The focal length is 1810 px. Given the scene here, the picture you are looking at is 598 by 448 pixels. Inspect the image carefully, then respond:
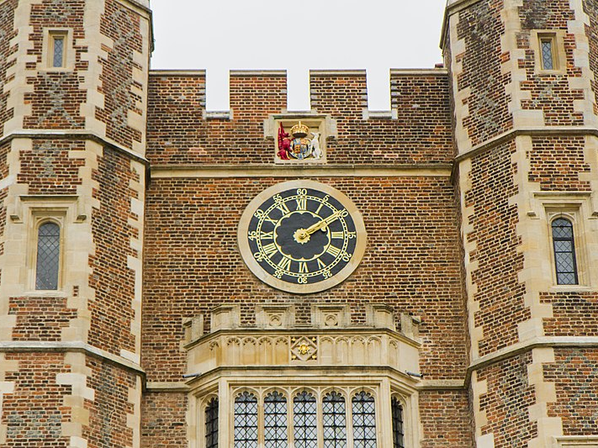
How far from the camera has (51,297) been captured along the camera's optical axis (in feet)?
91.0

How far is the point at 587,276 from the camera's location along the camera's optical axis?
28333 mm

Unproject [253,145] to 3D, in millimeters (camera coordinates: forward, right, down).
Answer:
(30861, -773, -1331)

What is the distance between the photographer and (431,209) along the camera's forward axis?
30370mm

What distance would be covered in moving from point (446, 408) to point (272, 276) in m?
3.58

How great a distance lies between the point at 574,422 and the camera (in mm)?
26881

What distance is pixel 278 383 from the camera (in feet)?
91.9

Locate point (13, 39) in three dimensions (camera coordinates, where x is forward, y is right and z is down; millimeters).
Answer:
(30511, -4794, -3111)

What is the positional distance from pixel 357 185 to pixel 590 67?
439cm

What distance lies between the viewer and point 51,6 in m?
30.7

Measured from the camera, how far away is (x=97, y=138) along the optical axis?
2927cm

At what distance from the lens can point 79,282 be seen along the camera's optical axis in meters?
27.9

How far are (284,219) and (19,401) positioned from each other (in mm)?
5795

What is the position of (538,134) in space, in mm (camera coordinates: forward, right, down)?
(29491, 3898, -1450)

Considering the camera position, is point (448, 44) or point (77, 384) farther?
point (448, 44)

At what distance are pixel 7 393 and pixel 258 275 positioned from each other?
15.9 feet

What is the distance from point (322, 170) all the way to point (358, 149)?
2.60 feet

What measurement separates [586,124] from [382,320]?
15.5 ft

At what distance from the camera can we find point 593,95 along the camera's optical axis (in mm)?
30145
